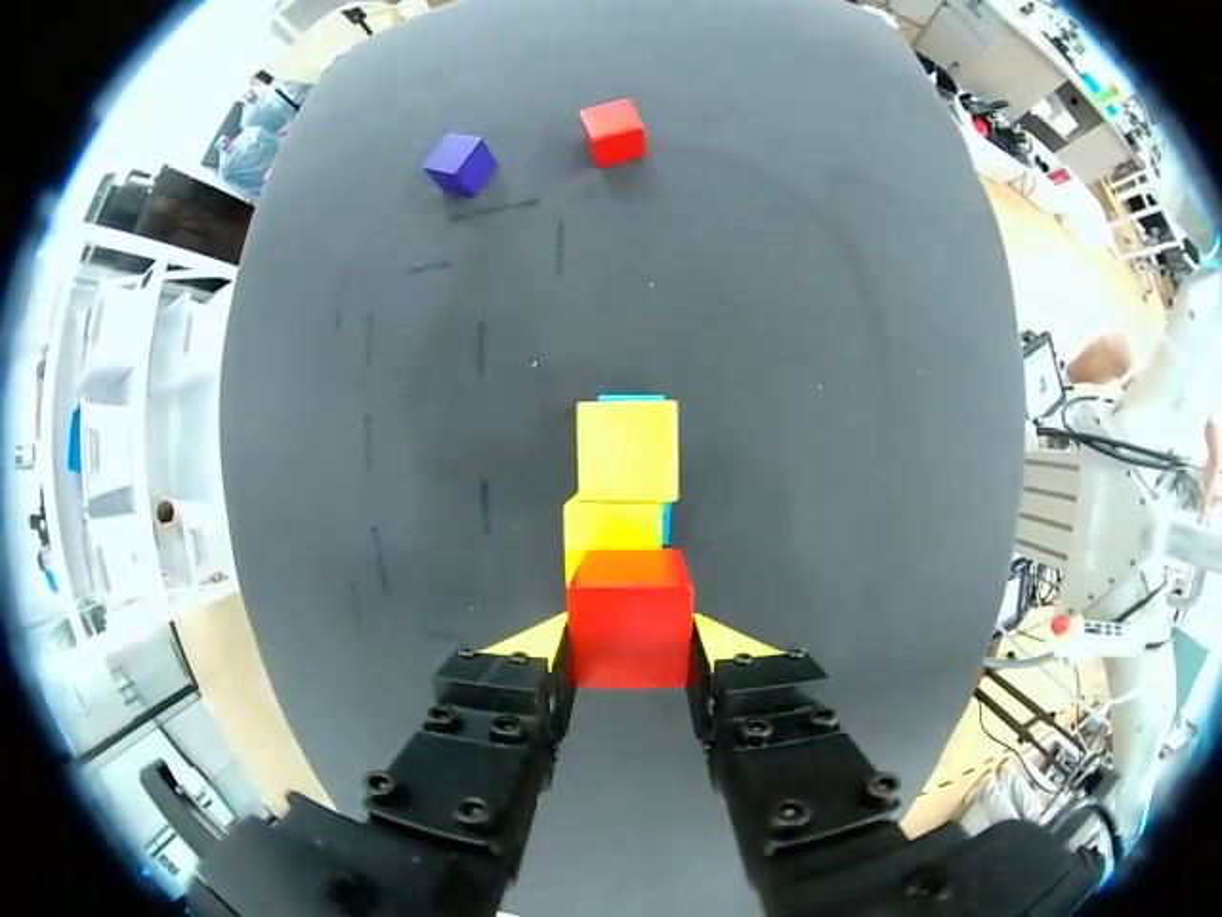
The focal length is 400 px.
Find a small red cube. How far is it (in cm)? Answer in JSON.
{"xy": [631, 614], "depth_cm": 9.5}
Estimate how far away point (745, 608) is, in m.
0.212
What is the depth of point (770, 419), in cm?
20.3
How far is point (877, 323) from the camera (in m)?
0.195
